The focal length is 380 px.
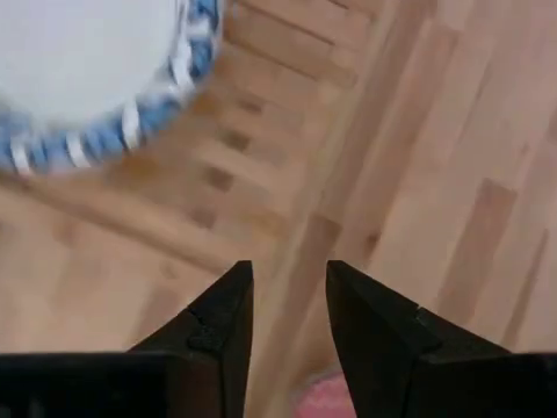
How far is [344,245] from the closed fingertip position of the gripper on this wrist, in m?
0.324

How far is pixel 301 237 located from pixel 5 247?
0.317 metres

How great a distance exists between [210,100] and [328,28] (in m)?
0.159

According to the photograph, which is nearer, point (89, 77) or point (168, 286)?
point (89, 77)

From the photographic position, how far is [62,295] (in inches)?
15.03

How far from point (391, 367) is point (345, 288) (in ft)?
0.078

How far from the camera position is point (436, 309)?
1.435 ft

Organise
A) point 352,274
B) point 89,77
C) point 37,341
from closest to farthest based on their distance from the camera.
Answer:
point 352,274
point 89,77
point 37,341

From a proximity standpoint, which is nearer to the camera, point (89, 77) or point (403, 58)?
point (89, 77)

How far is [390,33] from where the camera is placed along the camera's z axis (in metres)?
0.442

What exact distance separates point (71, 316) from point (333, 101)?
1.215 feet

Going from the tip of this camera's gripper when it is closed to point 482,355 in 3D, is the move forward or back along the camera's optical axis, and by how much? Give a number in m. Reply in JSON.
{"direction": "back", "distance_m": 0.049}

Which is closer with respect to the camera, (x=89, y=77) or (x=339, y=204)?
(x=89, y=77)

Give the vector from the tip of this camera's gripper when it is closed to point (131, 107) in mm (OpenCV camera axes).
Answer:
(-80, -73, 82)

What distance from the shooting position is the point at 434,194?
441 mm

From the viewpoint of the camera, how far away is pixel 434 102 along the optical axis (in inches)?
17.51

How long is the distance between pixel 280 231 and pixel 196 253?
9.5cm

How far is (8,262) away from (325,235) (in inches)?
13.43

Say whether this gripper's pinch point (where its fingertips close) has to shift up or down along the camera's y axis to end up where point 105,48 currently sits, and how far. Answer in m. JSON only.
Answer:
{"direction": "up", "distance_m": 0.106}

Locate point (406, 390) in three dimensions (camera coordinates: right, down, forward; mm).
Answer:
(21, 30, 63)

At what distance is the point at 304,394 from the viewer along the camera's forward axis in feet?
1.343

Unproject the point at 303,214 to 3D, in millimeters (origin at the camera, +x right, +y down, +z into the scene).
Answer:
(27, 6, 422)

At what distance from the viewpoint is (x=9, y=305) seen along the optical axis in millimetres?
374

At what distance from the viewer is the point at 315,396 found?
1.253ft

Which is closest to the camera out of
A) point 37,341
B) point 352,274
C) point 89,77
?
point 352,274

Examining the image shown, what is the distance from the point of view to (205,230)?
0.408 m

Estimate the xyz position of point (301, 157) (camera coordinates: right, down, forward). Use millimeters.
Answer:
(24, -58, 424)
